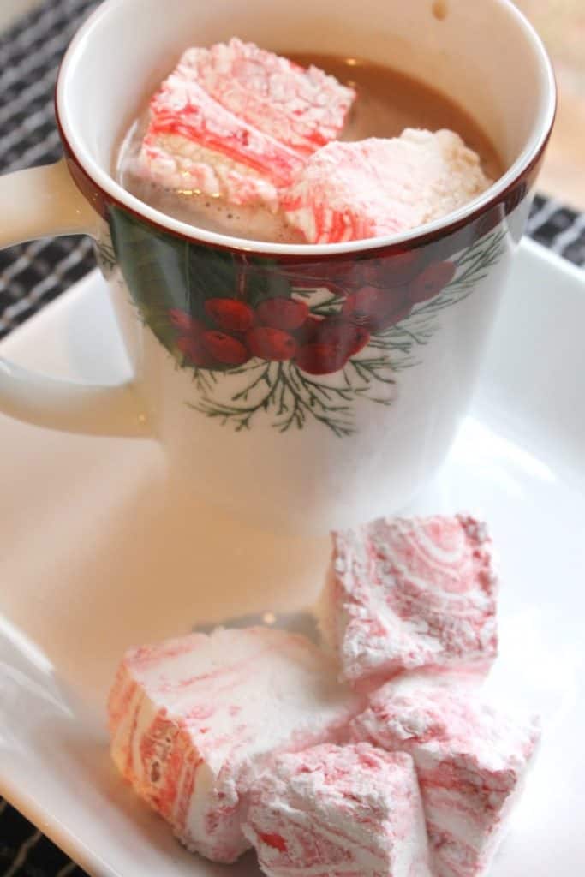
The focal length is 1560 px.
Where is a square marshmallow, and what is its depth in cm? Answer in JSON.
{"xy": [217, 724], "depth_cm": 27.4}
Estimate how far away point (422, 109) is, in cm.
31.6
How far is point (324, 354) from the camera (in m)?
0.266
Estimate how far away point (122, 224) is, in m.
0.260
